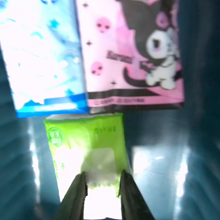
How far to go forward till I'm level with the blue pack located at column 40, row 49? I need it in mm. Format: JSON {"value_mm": 24}
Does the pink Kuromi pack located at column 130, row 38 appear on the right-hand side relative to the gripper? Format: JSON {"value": true}
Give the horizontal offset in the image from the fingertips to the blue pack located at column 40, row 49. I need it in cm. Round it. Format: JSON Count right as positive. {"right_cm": -4}
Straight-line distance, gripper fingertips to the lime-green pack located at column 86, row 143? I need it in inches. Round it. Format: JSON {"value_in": 1}
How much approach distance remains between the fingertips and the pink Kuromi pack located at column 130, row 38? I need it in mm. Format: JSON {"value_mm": 13}
